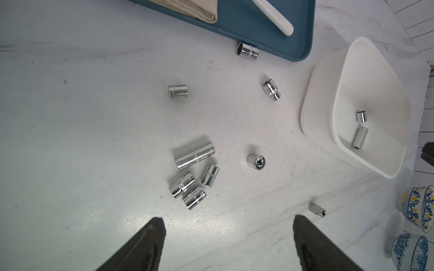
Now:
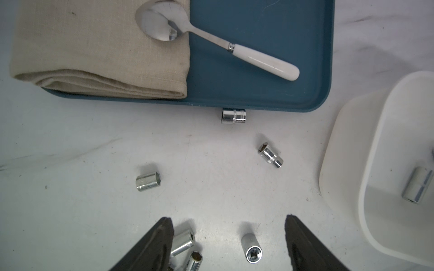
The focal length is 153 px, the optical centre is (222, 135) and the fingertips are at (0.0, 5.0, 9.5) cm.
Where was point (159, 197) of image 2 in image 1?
[183, 112]
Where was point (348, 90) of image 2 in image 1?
[319, 56]
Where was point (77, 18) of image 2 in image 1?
out of view
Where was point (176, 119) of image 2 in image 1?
[202, 44]
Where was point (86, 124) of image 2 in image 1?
[116, 25]
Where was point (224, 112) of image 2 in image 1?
[243, 45]
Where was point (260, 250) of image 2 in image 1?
[264, 159]
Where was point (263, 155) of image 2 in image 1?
[266, 88]
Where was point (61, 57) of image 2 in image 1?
out of view
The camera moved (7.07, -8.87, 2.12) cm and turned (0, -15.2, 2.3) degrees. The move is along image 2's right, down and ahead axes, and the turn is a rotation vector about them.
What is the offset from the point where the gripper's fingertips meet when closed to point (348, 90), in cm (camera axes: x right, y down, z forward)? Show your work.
In image 1: (319, 56)
Lens distortion: small
Corrected for the turn = (319, 56) rotated by (0, 15.2, -2.3) degrees = (385, 31)
Disparity in y = 31 − 90 = -59 px
Pixels from centre = 31 − 135 = -104 px
Depth = (focal length × move down − pixels from centre × move ahead) ÷ disparity = (153 × (-8.87) − (-104) × 2.12) ÷ (-59) = (-1357.11 − (-220.48)) ÷ (-59) = -1136.63 ÷ (-59) = 19.3 cm
Right of the camera ≈ 15.9 cm
Down from the camera ≈ -5.3 cm
From the fingertips = (right, down, depth) − fingertips = (15.9, -5.3, 19.3) − (0.0, 5.0, 9.5) = (15.9, -10.3, 9.8) cm
Between the fingers? no
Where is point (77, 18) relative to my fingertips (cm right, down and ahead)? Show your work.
In image 1: out of view, so can't triangulate
Depth by eye ≈ 13.5 cm
Right of the camera ≈ -12.9 cm
Down from the camera ≈ -9.7 cm
From the fingertips = (right, down, depth) − fingertips = (-12.9, -9.7, 13.5) − (0.0, 5.0, 9.5) = (-12.9, -14.7, 4.0) cm
Between the fingers? no
